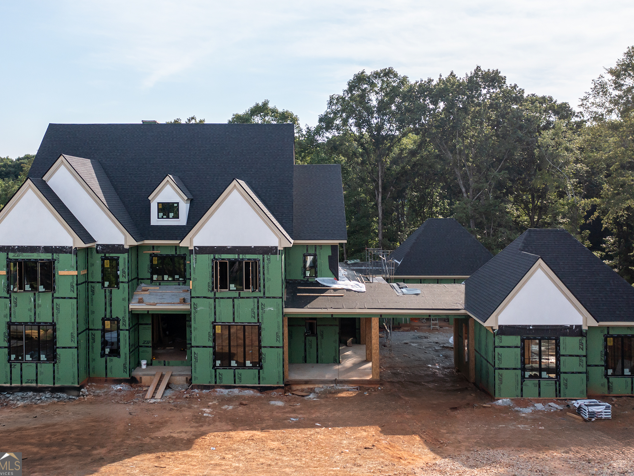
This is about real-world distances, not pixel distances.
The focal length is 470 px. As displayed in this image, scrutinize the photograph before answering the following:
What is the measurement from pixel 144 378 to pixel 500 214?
3419cm

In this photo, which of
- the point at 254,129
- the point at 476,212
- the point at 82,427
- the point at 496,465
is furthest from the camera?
the point at 476,212

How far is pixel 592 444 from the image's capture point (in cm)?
1421

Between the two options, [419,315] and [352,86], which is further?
[352,86]

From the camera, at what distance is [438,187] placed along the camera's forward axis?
5347cm

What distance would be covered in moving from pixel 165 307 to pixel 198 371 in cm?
308

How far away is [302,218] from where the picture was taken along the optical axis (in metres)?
23.9

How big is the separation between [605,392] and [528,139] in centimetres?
2986

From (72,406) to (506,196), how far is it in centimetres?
4227

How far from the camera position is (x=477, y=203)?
43.0 m

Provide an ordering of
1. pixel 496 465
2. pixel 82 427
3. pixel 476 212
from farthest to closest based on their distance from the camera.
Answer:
pixel 476 212 → pixel 82 427 → pixel 496 465

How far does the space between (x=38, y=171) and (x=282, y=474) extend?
61.9ft

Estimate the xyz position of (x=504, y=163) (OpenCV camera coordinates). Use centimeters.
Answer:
(1817, -717, 4570)

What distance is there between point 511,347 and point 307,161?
111ft

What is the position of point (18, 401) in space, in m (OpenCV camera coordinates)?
(-12.06, 6.59, 18.99)

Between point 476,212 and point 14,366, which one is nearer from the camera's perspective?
point 14,366

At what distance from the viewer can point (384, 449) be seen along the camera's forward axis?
1417cm

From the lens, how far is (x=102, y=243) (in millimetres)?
20682

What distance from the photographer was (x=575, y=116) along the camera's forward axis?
183ft

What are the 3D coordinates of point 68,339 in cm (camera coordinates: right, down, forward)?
(-1032, 420, 1959)

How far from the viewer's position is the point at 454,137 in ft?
149

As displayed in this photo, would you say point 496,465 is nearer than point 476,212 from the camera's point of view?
Yes

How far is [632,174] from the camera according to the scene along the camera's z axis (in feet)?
103
